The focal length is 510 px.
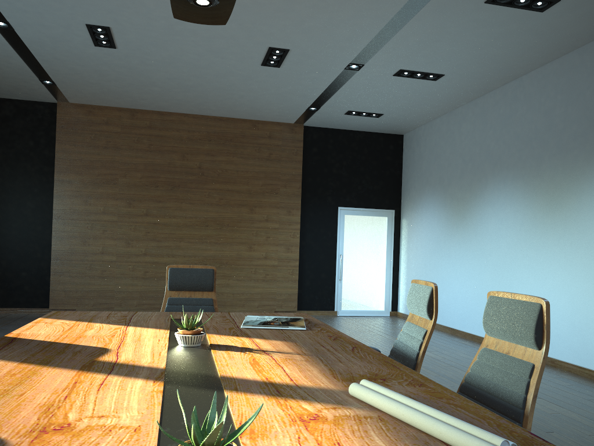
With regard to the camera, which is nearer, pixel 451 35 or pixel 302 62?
pixel 451 35

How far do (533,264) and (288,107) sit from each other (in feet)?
15.4

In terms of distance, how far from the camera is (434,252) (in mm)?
9070

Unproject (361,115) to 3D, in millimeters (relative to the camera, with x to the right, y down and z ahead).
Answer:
(1151, -2328, 9146)

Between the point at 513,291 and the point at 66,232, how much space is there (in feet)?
23.9

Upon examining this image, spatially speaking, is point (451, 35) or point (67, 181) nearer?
point (451, 35)

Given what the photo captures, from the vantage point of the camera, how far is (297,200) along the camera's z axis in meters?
9.93

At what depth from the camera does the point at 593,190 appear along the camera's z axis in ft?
18.5

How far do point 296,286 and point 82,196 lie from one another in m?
4.22

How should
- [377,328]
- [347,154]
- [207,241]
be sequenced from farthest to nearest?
[347,154] → [207,241] → [377,328]

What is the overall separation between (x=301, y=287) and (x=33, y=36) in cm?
606

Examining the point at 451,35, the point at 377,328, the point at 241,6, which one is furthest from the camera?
the point at 377,328

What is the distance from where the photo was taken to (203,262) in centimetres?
953

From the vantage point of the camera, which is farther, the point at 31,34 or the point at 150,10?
the point at 31,34

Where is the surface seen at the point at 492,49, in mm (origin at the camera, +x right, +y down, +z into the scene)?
(2291, -2318, 6031)

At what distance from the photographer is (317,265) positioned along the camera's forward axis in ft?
33.2

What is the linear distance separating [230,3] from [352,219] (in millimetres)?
7807

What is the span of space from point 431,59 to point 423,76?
62cm

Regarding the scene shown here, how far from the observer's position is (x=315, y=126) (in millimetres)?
10106

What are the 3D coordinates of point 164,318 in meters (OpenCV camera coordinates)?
(-0.86, 0.47, 3.35)

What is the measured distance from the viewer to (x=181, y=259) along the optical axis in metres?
9.43

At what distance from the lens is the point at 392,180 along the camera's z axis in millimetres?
10471

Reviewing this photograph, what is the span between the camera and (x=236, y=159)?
966 cm
